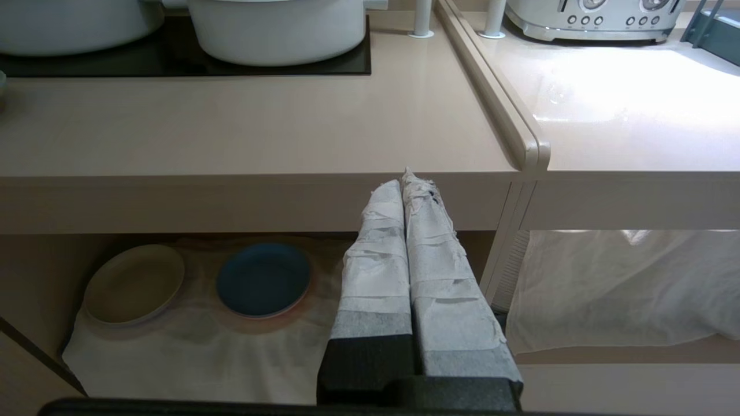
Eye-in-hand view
In this image, is the spot at (x=31, y=329) over 42 inches away from the camera? (Y/N)
N
Camera distance of the spot at (x=662, y=155)?
~16.2 inches
Is it the spot at (x=474, y=101) or the spot at (x=84, y=379) that's farther from the camera?
The spot at (x=84, y=379)
